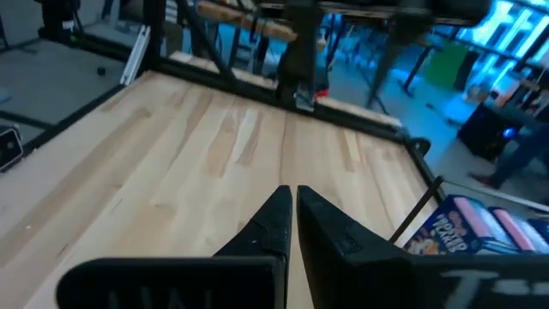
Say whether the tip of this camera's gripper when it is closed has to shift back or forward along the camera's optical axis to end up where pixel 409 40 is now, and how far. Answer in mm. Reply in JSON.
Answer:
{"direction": "forward", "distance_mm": 104}

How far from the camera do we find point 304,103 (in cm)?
75.6

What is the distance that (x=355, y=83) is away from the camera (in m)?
3.867

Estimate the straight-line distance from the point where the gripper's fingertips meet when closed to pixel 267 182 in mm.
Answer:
394

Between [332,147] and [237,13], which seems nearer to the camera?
[332,147]

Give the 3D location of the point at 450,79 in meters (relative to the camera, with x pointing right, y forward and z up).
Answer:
(2.743, 4.261, 1.150)

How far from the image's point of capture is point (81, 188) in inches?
15.05

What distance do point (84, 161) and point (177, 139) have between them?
0.509ft

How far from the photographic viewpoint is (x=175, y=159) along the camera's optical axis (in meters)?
0.483

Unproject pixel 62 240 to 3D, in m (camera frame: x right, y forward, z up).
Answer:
(-0.241, 0.320, -0.099)

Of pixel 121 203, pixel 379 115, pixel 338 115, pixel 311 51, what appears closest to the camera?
pixel 311 51

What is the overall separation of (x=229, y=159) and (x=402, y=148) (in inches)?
19.92

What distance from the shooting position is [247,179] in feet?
1.611

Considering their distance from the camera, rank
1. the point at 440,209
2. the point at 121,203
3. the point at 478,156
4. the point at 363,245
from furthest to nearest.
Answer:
1. the point at 478,156
2. the point at 121,203
3. the point at 440,209
4. the point at 363,245

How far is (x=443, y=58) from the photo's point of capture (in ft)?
13.730

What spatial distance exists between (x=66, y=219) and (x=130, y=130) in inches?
8.18

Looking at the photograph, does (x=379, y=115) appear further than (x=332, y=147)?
Yes

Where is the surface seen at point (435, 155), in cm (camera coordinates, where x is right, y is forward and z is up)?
(172.7, 294.4, -1.3)

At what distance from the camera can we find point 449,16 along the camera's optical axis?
8.08 inches

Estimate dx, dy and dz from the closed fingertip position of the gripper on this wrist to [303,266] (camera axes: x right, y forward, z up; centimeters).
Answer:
(3.3, 27.4, -13.5)

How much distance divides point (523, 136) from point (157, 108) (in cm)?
398.1

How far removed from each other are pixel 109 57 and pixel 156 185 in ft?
1.611

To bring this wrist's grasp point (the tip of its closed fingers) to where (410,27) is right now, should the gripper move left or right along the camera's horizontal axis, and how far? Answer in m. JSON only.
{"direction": "right", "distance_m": 0.094}

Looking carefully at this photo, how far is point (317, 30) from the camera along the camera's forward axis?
22.7cm

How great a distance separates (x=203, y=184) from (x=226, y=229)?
0.093m

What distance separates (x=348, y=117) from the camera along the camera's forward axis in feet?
2.616

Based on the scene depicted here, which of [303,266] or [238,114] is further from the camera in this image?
[238,114]
